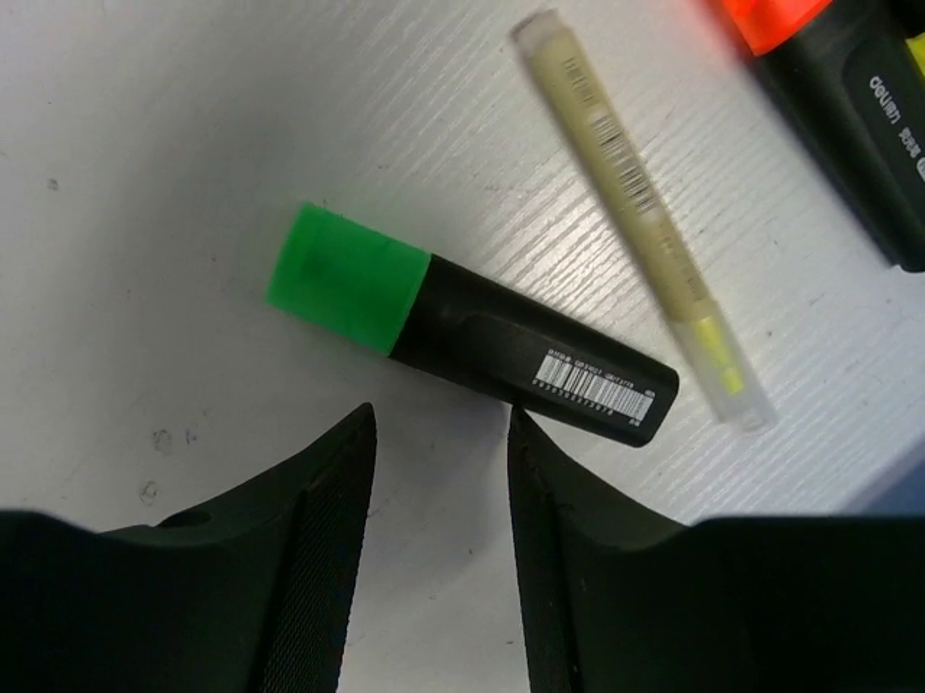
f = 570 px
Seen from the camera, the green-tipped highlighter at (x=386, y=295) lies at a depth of 12.9 cm.
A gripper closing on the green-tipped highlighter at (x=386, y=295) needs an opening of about 2.6 cm.
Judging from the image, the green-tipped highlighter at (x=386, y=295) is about 10.3 cm long.
